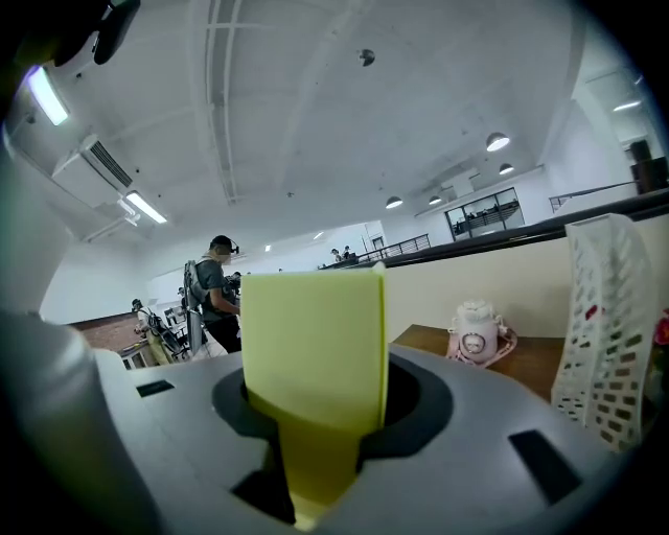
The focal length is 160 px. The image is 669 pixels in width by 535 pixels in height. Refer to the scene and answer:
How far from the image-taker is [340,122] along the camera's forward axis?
2354 millimetres

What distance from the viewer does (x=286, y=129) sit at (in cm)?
219.3

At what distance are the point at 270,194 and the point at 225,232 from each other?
1585 mm

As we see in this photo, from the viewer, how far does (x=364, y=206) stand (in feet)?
17.316

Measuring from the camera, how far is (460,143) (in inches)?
122.30

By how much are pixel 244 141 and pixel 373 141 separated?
2.698 m

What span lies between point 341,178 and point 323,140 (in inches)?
61.82

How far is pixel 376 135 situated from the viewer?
2.836 m

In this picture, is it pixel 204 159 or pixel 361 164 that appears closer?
pixel 204 159

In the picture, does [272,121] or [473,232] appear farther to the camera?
[473,232]

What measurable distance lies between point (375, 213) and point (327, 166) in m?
2.635

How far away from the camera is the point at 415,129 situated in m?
2.673

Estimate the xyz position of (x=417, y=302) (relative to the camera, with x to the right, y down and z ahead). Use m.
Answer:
(0.320, 0.150, 0.571)

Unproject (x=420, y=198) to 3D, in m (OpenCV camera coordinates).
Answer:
(3.631, -2.837, 6.010)

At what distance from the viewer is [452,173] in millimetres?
4561

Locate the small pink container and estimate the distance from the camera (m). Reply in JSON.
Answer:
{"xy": [476, 332], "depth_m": 0.278}

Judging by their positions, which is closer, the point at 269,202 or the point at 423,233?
the point at 269,202

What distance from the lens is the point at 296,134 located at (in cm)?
237.5
